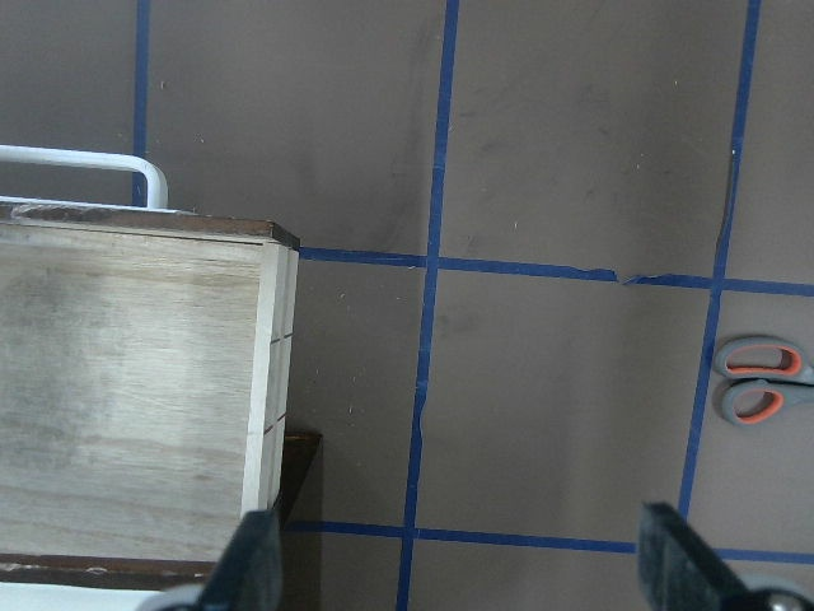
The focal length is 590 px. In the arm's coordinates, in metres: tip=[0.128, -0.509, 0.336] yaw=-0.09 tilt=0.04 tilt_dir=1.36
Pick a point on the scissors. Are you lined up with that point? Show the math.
Scissors: at (781, 385)
Where the gripper would land: (425, 348)
Error right in the picture ~ 0.297 m
Error up in the picture ~ -0.036 m
Picture right, in the arm's axes = (cos(yaw), sin(yaw)) = (cos(-0.09), sin(-0.09)) = (0.996, -0.090)
Picture up, in the arm's axes = (-sin(yaw), cos(yaw)) = (0.090, 0.996)
Move = error right * picture right + error up * picture up = 0.297 * (0.996, -0.090) + (-0.036) * (0.090, 0.996) = (0.293, -0.063) m
Target = tip + move = (0.128, -0.509) + (0.293, -0.063) = (0.421, -0.572) m
Length of the move = sqrt(0.293**2 + (-0.063)**2) = 0.300 m
Lined up (within 0.02 m)? 0.300 >= 0.02, so no
